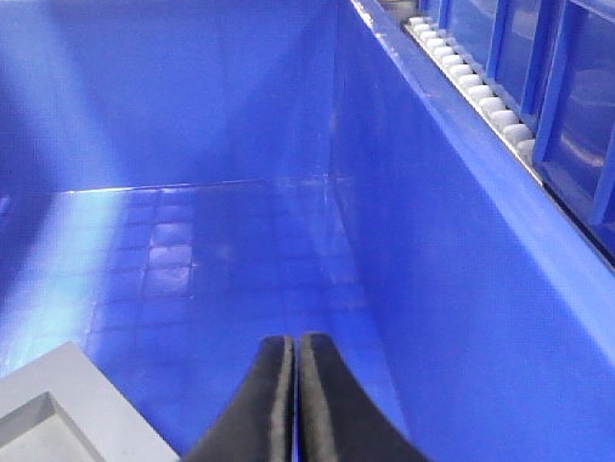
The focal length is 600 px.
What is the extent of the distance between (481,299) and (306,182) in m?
0.34

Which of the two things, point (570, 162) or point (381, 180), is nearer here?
point (381, 180)

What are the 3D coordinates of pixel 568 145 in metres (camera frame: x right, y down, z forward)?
(0.217, -0.071, 0.510)

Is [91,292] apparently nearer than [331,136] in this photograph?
Yes

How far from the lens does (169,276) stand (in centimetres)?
44.0

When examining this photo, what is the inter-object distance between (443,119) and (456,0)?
2.127 ft

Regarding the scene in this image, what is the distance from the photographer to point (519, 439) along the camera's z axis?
19.6 centimetres

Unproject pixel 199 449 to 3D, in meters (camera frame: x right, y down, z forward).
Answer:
(-0.014, 0.028, 0.077)

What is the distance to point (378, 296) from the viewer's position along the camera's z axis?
15.03 inches

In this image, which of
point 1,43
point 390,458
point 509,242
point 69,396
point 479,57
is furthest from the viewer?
point 479,57

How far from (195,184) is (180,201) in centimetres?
2.9

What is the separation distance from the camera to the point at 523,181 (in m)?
0.21

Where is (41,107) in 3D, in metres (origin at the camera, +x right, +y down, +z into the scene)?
(-0.219, -0.102, 0.492)

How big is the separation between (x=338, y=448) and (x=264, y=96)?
1.497ft

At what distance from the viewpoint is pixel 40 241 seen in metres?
0.48

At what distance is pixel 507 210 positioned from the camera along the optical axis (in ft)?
0.65

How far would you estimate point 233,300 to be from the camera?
0.42m

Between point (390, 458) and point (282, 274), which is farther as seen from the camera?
point (282, 274)

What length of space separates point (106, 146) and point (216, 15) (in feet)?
0.49

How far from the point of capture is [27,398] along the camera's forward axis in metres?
0.25

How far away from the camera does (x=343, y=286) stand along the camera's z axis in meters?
0.43

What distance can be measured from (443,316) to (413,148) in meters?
0.08

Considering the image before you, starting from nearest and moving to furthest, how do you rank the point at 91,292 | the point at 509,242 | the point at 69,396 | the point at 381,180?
the point at 509,242, the point at 69,396, the point at 381,180, the point at 91,292
